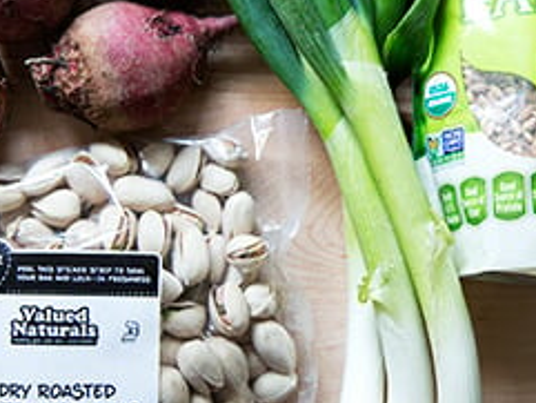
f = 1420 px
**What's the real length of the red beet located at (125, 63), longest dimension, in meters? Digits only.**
0.086

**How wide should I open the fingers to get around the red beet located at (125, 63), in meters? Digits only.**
0.055

